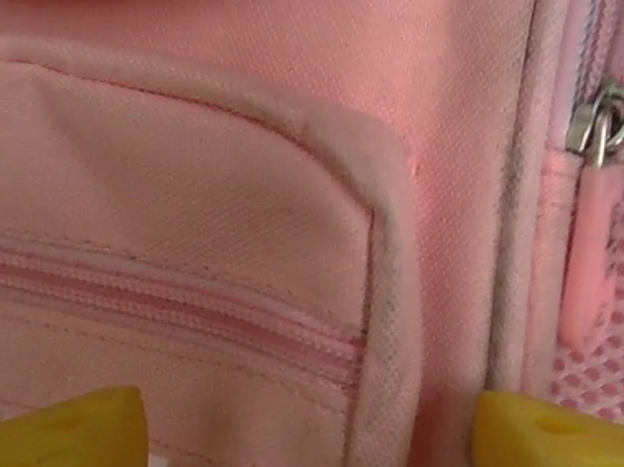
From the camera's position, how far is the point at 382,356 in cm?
9.5

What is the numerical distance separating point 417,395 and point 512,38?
0.054 m

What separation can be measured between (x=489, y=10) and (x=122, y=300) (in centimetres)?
7.4

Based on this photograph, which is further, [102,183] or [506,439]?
[102,183]

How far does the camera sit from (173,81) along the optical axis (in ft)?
0.320

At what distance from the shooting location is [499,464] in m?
0.086

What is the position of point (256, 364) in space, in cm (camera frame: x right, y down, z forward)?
(-0.9, 2.0, 10.2)

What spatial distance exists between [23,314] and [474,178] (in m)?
0.079

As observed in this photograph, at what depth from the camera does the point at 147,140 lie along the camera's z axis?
0.332 ft

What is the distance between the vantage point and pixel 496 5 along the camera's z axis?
0.096 m

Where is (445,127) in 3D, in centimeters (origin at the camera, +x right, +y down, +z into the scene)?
(2.0, -1.6, 9.9)

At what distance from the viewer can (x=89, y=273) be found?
108 mm

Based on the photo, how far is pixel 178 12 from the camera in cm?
10.8

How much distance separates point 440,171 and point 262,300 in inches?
1.31

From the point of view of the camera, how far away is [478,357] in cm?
9.9

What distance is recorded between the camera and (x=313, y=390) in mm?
100

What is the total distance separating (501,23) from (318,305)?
50 millimetres

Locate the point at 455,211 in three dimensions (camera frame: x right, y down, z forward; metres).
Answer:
(0.021, -0.003, 0.098)
